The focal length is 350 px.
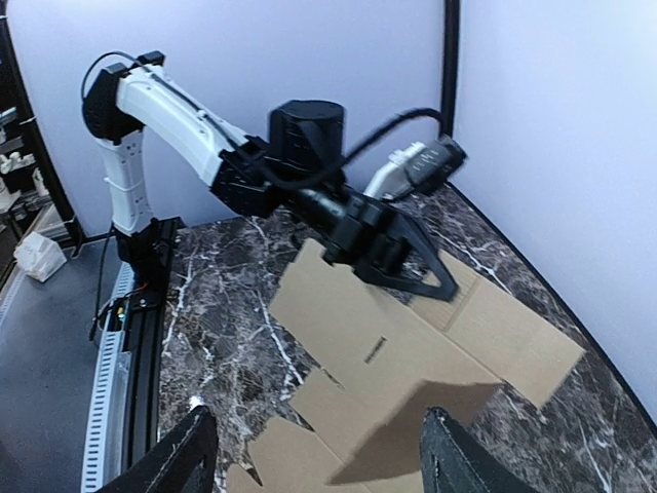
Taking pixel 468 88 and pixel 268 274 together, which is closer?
pixel 268 274

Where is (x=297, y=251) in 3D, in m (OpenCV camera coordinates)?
(-0.044, 0.007, 0.717)

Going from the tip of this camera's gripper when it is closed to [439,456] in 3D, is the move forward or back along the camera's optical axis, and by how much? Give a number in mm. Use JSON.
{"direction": "back", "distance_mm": 17}

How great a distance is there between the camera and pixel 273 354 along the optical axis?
1.720 feet

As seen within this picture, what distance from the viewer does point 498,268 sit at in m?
0.63

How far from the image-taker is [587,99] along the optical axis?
1.375ft

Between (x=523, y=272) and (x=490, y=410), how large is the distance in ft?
1.02

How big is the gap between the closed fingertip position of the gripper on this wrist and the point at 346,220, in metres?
0.20

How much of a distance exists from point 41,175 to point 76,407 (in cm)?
56.3

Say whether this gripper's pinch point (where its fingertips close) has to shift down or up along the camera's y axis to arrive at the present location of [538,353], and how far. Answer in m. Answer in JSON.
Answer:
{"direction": "down", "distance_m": 0.026}

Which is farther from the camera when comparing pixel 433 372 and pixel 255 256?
pixel 255 256

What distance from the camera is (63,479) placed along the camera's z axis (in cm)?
34.1

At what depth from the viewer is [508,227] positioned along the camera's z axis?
0.71 metres

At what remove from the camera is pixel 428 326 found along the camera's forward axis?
0.908 feet

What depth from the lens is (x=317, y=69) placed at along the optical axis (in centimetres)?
72.4

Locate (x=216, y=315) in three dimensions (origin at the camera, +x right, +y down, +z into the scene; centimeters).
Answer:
(-18.0, 12.0, 59.4)

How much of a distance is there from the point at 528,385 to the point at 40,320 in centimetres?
84.7

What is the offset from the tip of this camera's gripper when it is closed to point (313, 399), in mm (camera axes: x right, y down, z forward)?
(-5, 99, 235)

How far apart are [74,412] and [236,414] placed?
0.925 ft

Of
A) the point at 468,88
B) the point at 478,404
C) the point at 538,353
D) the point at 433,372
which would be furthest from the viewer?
the point at 468,88

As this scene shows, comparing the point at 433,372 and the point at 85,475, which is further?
the point at 85,475

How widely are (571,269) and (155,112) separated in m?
0.71

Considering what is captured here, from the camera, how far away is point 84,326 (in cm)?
57.6

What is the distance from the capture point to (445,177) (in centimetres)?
29.0

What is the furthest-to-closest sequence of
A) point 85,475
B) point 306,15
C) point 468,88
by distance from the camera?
point 468,88, point 306,15, point 85,475

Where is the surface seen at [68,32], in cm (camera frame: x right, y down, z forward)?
(-52.5, -45.1, 51.1)

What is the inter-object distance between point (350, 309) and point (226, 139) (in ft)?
0.73
